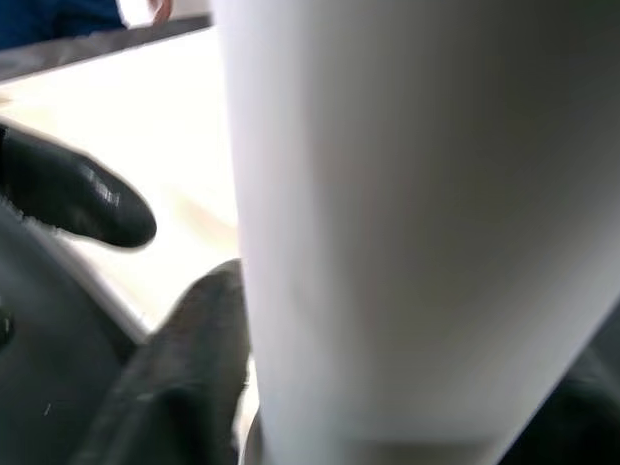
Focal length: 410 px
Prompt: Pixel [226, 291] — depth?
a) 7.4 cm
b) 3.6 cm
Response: a

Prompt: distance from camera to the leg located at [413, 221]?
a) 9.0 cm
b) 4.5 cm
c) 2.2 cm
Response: b

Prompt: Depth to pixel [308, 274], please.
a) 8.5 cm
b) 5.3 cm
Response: b

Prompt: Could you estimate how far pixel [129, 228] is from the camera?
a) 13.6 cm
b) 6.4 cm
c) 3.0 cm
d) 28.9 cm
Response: a

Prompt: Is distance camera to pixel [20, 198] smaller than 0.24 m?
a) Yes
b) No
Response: a

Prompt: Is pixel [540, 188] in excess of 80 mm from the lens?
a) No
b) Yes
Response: a

